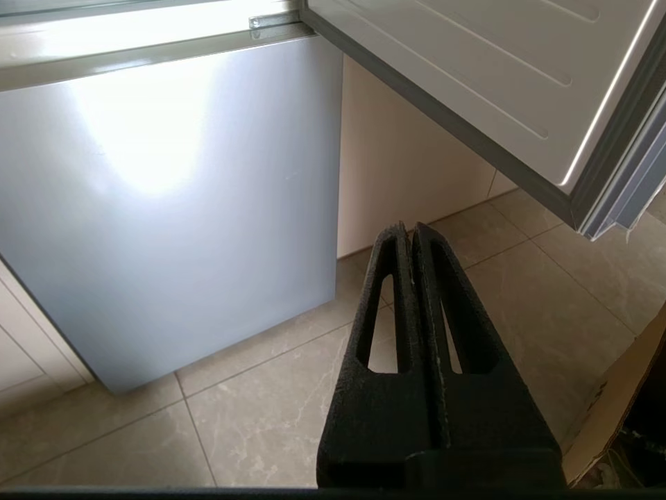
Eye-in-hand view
In camera coordinates, the open fridge door at <516, 77> has a depth of 16.4 inches.
Relative to the camera, the spot at <282, 376> sits at a depth of 46.6 inches.
The camera sees the spot at <295, 317> at a depth of 51.2 inches.
Relative to the camera, the spot at <23, 323> sits at a depth of 37.8 inches.
From the look of it, the spot at <621, 62> is 12.9 inches from the camera.
